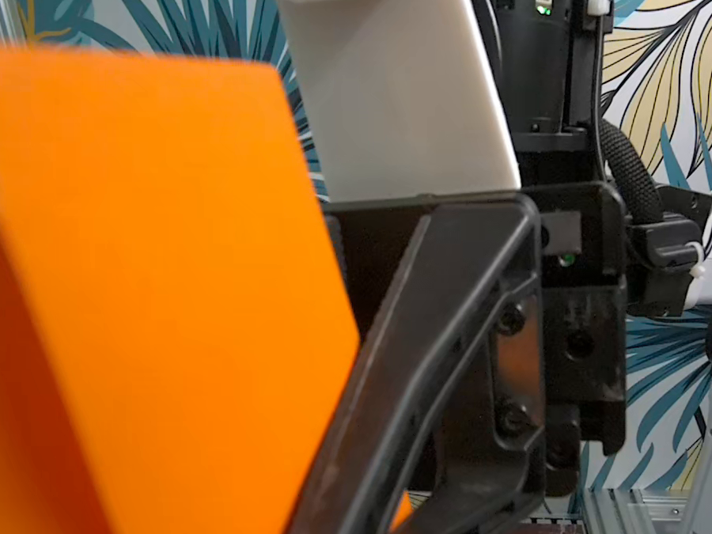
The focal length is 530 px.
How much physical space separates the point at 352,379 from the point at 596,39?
16.9cm

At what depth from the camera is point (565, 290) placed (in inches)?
4.48

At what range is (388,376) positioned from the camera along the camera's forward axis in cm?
7.8

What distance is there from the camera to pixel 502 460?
104mm

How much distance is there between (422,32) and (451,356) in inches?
2.50

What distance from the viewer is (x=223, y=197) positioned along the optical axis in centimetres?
5.5

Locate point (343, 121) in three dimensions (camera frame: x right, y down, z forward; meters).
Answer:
(-0.001, -0.031, 0.129)

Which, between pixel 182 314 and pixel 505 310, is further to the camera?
pixel 505 310

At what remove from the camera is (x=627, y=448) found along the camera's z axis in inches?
28.67

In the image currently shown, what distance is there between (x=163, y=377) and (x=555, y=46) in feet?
0.595

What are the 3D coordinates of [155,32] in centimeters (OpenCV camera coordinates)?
(-22.6, -25.6, 71.2)

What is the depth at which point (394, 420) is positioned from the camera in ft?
0.235

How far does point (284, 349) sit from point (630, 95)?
0.663 m

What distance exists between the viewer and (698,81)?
577mm

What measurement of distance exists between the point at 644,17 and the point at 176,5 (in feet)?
1.775

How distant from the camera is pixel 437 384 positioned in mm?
81

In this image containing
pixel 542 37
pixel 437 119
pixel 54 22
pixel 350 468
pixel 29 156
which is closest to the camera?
pixel 29 156

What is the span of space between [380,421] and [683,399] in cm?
79.4

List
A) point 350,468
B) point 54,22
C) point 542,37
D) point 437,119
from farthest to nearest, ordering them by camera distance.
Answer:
point 54,22 → point 542,37 → point 437,119 → point 350,468

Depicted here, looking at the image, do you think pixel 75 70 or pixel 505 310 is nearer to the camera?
pixel 75 70

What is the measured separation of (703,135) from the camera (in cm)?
59.2

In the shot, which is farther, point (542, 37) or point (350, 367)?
point (542, 37)

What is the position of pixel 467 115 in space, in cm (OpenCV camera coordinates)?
(2.6, -3.2, 11.9)
